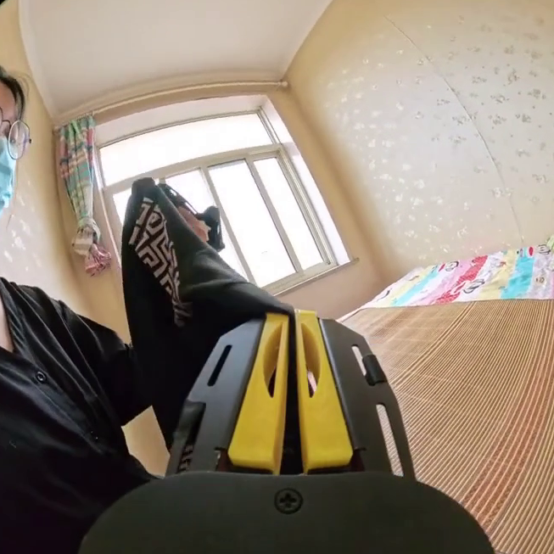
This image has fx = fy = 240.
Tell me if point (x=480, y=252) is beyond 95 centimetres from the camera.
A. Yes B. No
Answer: A
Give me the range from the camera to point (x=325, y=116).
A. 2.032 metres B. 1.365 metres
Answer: A
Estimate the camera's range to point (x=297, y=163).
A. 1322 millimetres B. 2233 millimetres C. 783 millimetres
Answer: B
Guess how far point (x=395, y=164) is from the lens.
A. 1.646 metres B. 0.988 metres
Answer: A
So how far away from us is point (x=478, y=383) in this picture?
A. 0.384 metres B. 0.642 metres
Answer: A
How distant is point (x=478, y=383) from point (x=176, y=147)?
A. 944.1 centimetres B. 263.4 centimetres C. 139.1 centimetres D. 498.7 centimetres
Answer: B
